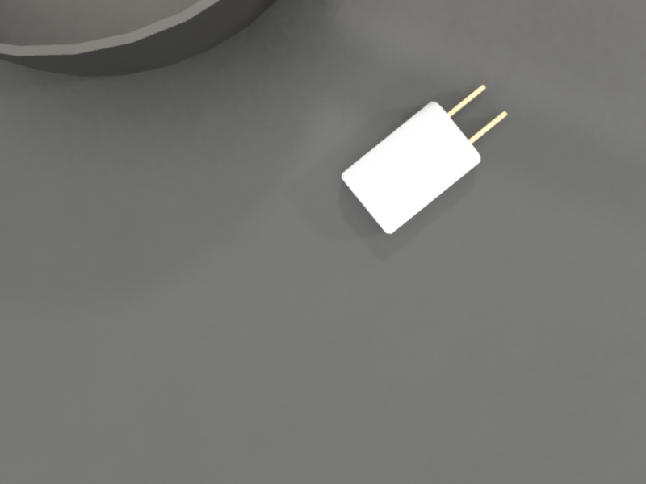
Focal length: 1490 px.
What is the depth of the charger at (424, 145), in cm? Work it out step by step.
Real span ~ 2.8 cm
Edge pixels: (405, 122), (453, 181)
Span in the image = sqrt((453 - 405)**2 + (181 - 122)**2) = 76 px
Distance from the camera = focal length * real span / span in the image = 1490 * 2.8 / 76 = 54.9 cm
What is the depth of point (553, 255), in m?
0.565
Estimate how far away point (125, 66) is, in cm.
52.6
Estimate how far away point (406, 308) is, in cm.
56.6
